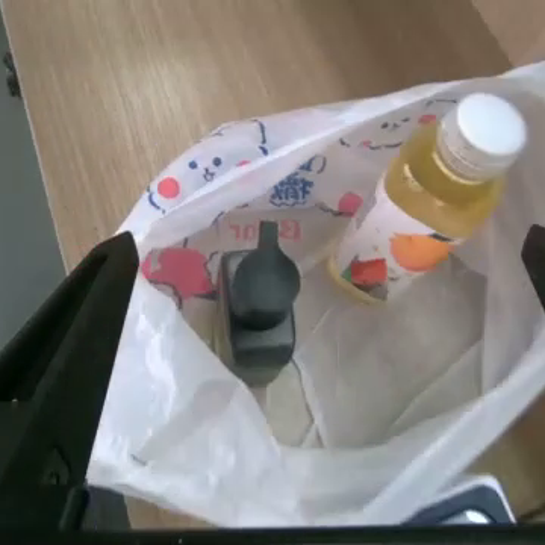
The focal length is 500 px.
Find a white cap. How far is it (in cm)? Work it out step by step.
Location: (480, 143)
Endpoints: (452, 109), (509, 165)
Size in the image = sqrt((509 - 452)^2 + (165 - 109)^2) = 80 px
Actual size ≈ 3.9 cm
Depth = focal length * actual size / size in the image = 500 * 3.9 / 80 = 24.4 cm
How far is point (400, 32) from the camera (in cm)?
51.6
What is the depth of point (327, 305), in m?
0.38
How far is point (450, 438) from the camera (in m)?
0.26
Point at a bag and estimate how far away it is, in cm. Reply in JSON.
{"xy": [436, 364], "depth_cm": 37.5}
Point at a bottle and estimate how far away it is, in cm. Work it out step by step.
Location: (439, 183)
Endpoints: (387, 169), (475, 228)
Size in the image = sqrt((475 - 387)^2 + (228 - 169)^2) = 106 px
Actual size ≈ 5.9 cm
Depth = focal length * actual size / size in the image = 500 * 5.9 / 106 = 27.8 cm
